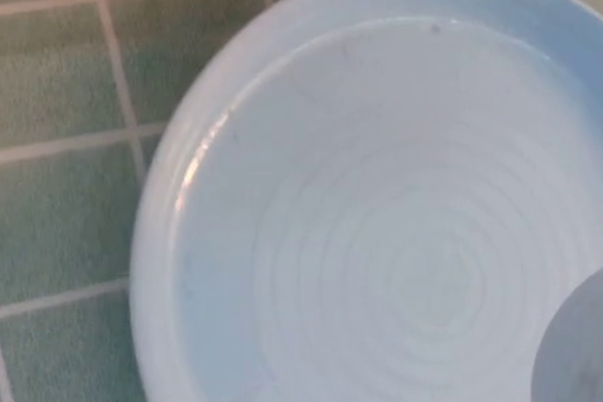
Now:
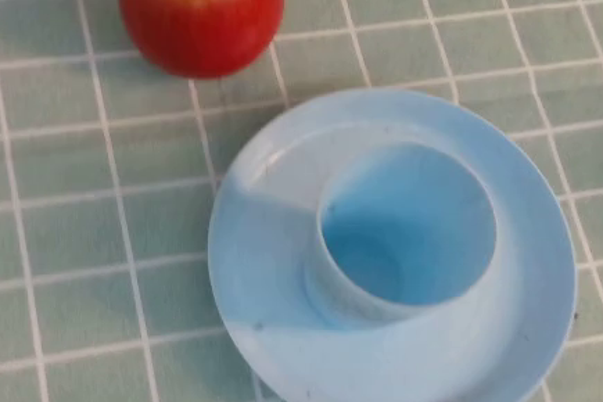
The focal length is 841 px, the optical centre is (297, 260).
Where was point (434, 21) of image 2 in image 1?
out of view
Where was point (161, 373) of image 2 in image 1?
out of view
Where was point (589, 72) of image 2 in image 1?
out of view
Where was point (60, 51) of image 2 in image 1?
out of view
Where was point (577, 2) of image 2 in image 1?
out of view
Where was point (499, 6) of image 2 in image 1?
out of view
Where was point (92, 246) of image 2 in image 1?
out of view
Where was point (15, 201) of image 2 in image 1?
out of view
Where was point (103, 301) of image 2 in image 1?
out of view
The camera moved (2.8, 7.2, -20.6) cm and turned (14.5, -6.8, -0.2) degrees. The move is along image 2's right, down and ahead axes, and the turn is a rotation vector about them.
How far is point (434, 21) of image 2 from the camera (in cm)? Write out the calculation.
Same point in image 1: out of view, so can't triangulate
Estimated depth: about 52.8 cm
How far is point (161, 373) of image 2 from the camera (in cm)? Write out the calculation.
Same point in image 1: out of view, so can't triangulate
Estimated depth: about 42.4 cm
